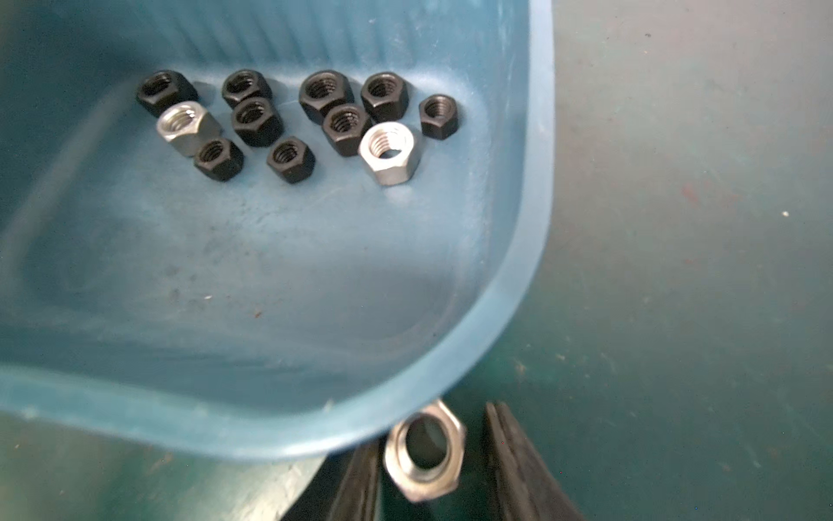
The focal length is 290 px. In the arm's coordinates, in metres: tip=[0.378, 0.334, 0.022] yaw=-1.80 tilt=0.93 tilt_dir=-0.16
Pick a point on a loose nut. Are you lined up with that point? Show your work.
Loose nut: at (424, 485)
Where the gripper would land if it went straight down: (424, 421)
Gap right in the image ~ 0.000 m
Gap up in the image ~ -0.014 m
Image right, in the arm's axes = (cos(yaw), sin(yaw)) = (cos(-1.80), sin(-1.80)) = (-0.227, -0.974)
Image up, in the arm's axes = (-sin(yaw), cos(yaw)) = (0.974, -0.227)
Move = gap right * image right + gap up * image up = 0.000 * (-0.227, -0.974) + (-0.014) * (0.974, -0.227) = (-0.014, 0.003) m
Goal = tip + move = (0.378, 0.334) + (-0.014, 0.003) = (0.364, 0.337) m
Distance to move = sqrt((-0.014)**2 + 0.003**2) = 0.014 m
Lined up (within 0.02 m)? 0.014 < 0.02, so yes
